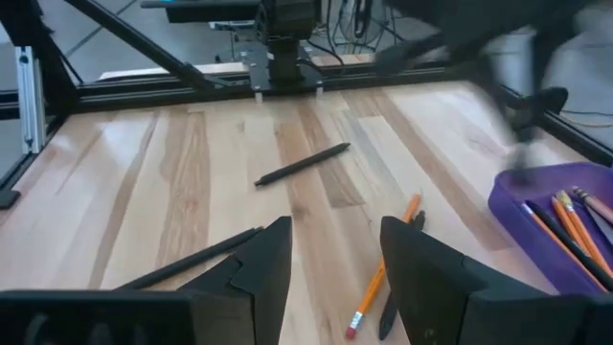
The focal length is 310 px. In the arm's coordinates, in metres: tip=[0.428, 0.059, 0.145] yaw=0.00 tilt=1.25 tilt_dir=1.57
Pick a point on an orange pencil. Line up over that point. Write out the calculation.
Orange pencil: pixel (414, 205)
Spot straight below the gripper: below the picture
Gap right in the picture: about 0.106 m
Gap up in the picture: about 0.170 m
Picture right, in the arm's axes = (cos(yaw), sin(yaw)) = (cos(0.00), sin(0.00)) = (1.000, 0.000)
Picture up, in the arm's axes = (-sin(yaw), cos(yaw)) = (0.000, 1.000)
Move = gap right * picture right + gap up * picture up = 0.106 * (1.000, 0.000) + 0.170 * (0.000, 1.000) = (0.106, 0.170) m
Goal = tip + move = (0.428, 0.059) + (0.106, 0.170) = (0.534, 0.229) m
Length of the move = sqrt(0.106^2 + 0.170^2) = 0.200 m
Lined up before the move (within 0.02 m)? 0.200 >= 0.02, so no
